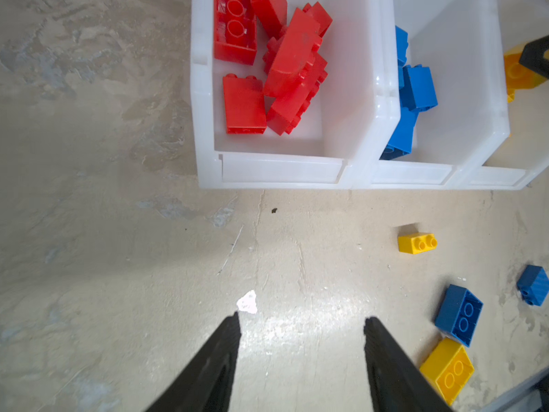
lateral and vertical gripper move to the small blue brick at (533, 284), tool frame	29.9 centimetres to the right, then 13.7 centimetres down.
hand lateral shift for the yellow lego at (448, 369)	14.6 centimetres to the right.
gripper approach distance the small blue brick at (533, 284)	15.6 centimetres.
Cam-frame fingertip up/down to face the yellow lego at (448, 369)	Down.
